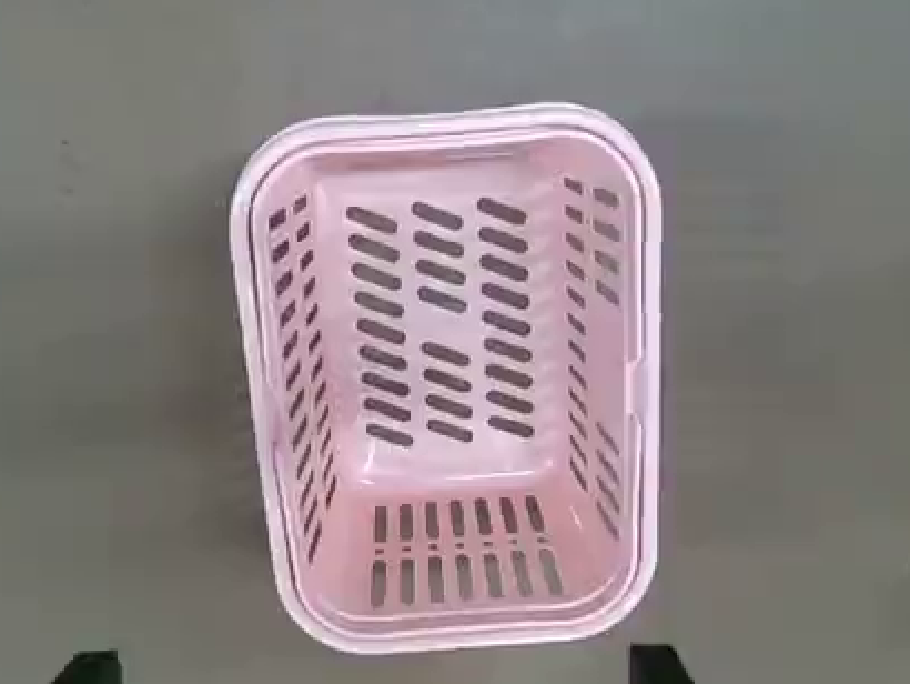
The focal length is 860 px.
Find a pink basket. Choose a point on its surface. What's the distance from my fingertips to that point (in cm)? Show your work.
Where the fingertips would meet: pixel (383, 654), depth ≈ 15.6 cm
Pink basket: pixel (451, 272), depth ≈ 55.6 cm
Forward = object depth - fingertip depth = 55.6 - 15.6 = 40.0 cm
Right of the fingertips ≈ 2.2 cm
Down from the fingertips ≈ -10.7 cm
Total distance = √(forward² + right² + down²) = √(40.0² + 2.2² + (-10.7)²) = 41.5 cm
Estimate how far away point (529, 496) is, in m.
0.58
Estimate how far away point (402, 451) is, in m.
0.59
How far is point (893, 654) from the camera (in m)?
0.65
